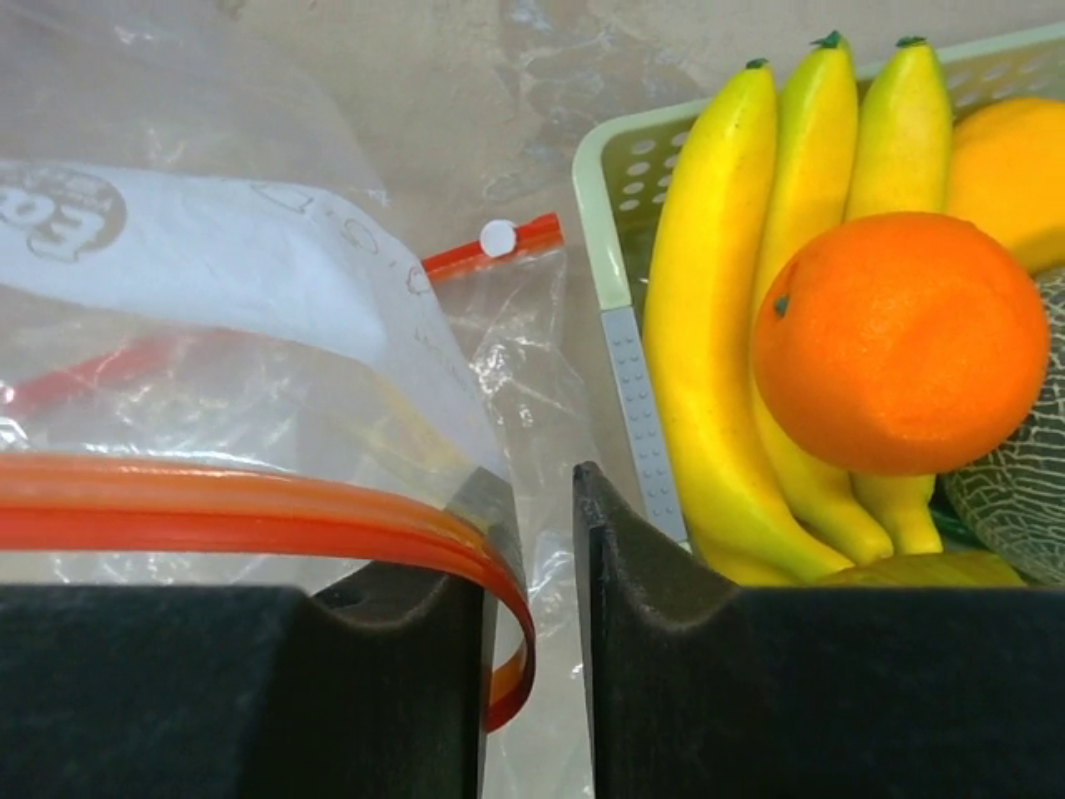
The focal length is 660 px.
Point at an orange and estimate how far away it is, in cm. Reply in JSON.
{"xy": [901, 348], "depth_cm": 16.6}
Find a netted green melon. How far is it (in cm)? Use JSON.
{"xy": [1007, 495], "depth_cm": 20.3}
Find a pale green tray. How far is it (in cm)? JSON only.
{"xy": [623, 165], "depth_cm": 23.8}
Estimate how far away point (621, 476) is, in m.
0.295
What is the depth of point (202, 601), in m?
0.035
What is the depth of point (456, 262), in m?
0.285
